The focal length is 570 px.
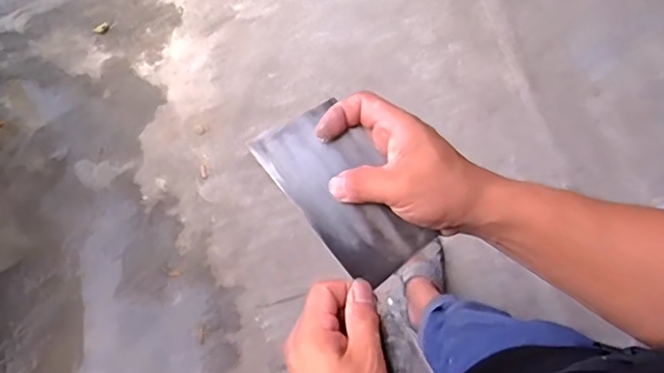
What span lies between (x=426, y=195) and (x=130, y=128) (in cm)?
150.3

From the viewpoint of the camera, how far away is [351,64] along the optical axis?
5.764 feet

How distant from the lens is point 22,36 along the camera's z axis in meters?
1.841

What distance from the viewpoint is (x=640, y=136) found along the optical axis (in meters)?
1.524

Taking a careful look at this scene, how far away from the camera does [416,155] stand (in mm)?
378

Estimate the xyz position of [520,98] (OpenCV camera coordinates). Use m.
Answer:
(0.526, -0.244, 1.590)

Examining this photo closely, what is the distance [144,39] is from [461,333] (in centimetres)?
146.1

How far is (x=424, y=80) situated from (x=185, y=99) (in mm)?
735

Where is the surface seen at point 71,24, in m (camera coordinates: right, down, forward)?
(-0.878, -0.546, 1.924)

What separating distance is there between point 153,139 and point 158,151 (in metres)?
0.046

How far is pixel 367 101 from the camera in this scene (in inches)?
15.72

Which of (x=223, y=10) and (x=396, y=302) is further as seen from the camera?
(x=223, y=10)

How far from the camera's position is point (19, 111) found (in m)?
1.727

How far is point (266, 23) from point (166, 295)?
2.976ft

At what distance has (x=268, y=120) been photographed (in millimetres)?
1691

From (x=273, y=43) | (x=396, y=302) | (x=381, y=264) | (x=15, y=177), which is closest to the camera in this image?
(x=381, y=264)

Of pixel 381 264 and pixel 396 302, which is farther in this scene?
pixel 396 302

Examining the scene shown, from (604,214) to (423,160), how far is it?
12.9 centimetres

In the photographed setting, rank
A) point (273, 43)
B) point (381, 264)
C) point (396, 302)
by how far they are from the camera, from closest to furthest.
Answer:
point (381, 264) < point (396, 302) < point (273, 43)

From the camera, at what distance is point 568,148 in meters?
1.518

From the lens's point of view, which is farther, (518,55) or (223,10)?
(223,10)

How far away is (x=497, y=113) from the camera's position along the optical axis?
1602 mm

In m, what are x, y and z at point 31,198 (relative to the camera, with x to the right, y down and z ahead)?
(-0.815, 0.032, 1.546)
